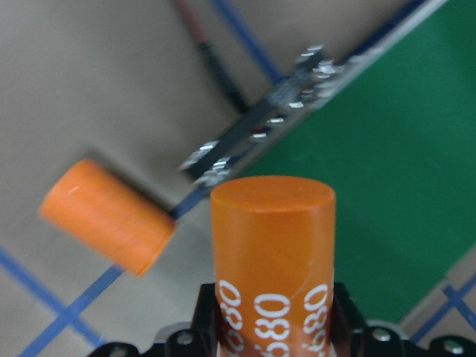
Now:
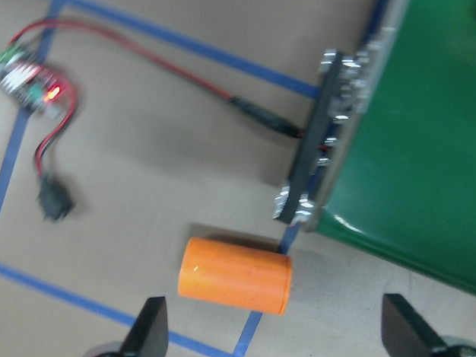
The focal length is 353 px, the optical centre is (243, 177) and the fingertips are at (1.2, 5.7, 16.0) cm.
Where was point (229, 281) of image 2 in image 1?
[102, 219]
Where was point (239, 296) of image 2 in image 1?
[104, 239]
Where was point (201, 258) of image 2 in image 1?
[84, 184]
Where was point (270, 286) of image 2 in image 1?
[141, 242]
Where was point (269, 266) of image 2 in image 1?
[152, 222]
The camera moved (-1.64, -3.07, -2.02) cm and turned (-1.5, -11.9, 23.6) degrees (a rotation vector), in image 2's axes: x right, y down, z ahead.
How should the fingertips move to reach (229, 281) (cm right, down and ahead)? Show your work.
In image 1: (102, 219)
Lens distortion: small
Corrected for the turn = (102, 219) rotated by (1.5, 11.9, -23.6) degrees = (205, 243)
Shift in y = 243 - 281 = -38 px
Pixels from centre = 243 - 177 = 66 px
Depth = (focal length * move down - pixels from centre * move ahead) / shift = (353 * (-3.07) - 66 * (-2.02)) / (-38) = (-1083.71 - (-133.32)) / (-38) = -950.39 / (-38) = 25.0 cm
Right of the camera = (x - centre x) * depth / focal length = (229 - 243) * 25.0 / 353 = -1.0 cm
Down from the camera = (y - centre y) * depth / focal length = (281 - 177) * 25.0 / 353 = 7.4 cm
Offset = (right, down, depth) - fingertips = (-1.0, 7.4, 25.0) - (1.2, 5.7, 16.0) = (-2.2, 1.7, 9.0) cm
If I closed now, would that point be between the fingertips? no
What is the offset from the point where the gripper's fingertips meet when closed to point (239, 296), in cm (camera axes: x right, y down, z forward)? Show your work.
In image 1: (104, 239)
Lens distortion: small
Corrected for the turn = (104, 239) rotated by (1.5, 11.9, -23.6) degrees = (214, 260)
Shift in y = 260 - 296 = -36 px
Pixels from centre = 260 - 177 = 83 px
Depth = (focal length * move down - pixels from centre * move ahead) / shift = (353 * (-3.07) - 83 * (-2.02)) / (-36) = (-1083.71 - (-167.66)) / (-36) = -916.05 / (-36) = 25.4 cm
Right of the camera = (x - centre x) * depth / focal length = (239 - 243) * 25.4 / 353 = -0.3 cm
Down from the camera = (y - centre y) * depth / focal length = (296 - 177) * 25.4 / 353 = 8.6 cm
Offset = (right, down, depth) - fingertips = (-0.3, 8.6, 25.4) - (1.2, 5.7, 16.0) = (-1.5, 2.9, 9.4) cm
If I closed now, would that point be between the fingertips? no
